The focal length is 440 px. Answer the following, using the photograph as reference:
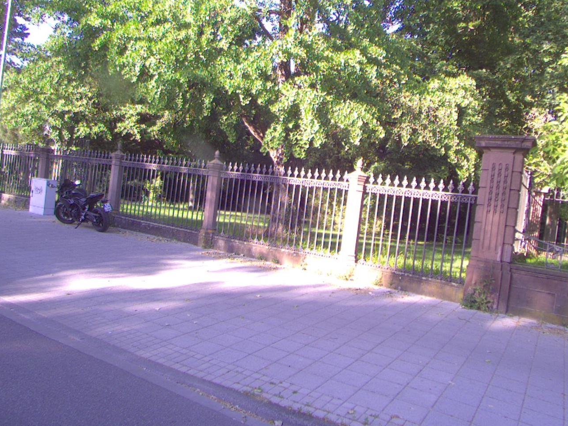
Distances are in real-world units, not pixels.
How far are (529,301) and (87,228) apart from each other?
1043 cm

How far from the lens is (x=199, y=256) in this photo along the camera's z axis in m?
9.30

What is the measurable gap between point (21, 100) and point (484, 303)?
18567 millimetres

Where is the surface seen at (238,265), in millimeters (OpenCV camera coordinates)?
(-883, 1001, 8724)

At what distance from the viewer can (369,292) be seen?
24.3ft

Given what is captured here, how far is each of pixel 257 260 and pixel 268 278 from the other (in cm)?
166

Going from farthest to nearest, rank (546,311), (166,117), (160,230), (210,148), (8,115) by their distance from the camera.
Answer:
(210,148) > (8,115) > (166,117) > (160,230) > (546,311)

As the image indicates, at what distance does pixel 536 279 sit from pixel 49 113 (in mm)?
16667

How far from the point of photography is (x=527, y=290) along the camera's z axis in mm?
6629

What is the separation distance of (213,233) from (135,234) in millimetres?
2355

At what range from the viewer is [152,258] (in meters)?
8.77

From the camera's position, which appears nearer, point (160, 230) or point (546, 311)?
point (546, 311)

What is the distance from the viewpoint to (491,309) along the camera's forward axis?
677 centimetres

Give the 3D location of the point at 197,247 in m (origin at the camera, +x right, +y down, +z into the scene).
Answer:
(-2.02, 0.78, 10.32)

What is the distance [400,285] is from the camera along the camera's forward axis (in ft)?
25.5

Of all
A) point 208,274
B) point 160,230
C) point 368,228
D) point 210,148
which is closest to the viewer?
point 208,274

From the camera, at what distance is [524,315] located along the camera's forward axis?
665 cm

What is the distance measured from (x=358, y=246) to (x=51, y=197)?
987cm

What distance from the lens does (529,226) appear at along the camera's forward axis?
1331 cm

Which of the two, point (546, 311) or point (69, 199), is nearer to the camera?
point (546, 311)

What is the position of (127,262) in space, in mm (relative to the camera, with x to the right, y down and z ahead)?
(-2857, 872, 8156)

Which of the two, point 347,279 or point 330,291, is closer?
point 330,291

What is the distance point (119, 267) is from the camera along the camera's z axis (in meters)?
7.72
